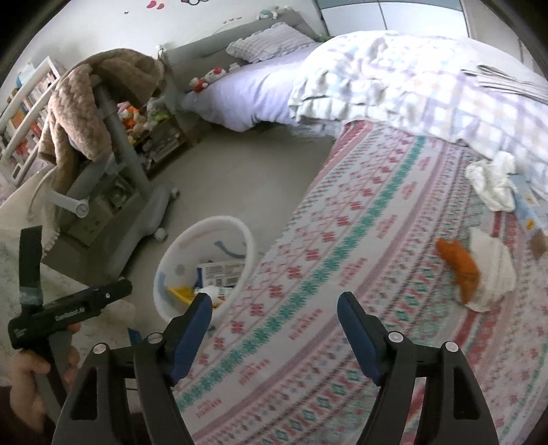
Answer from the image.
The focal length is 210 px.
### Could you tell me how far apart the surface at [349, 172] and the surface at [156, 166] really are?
1598 mm

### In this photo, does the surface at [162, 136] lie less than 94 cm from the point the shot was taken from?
no

